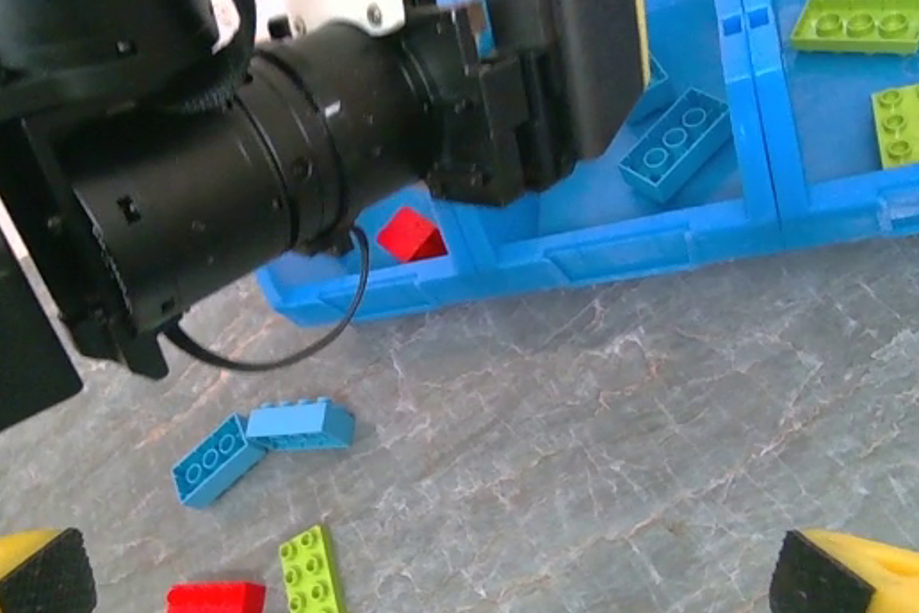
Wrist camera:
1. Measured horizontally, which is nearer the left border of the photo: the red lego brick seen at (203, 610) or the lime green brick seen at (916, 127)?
The red lego brick.
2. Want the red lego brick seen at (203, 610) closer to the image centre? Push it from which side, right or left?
Left.
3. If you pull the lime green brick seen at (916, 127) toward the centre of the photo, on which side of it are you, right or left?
Left.
